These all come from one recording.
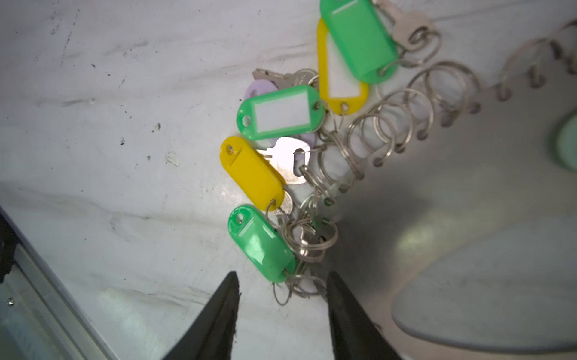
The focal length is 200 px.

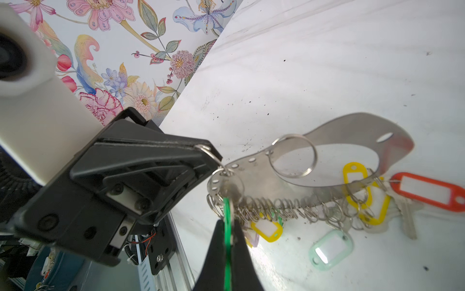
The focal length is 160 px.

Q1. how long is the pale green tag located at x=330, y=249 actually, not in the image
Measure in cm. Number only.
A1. 5.0

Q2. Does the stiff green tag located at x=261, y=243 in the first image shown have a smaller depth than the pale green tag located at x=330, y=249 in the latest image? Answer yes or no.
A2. Yes.

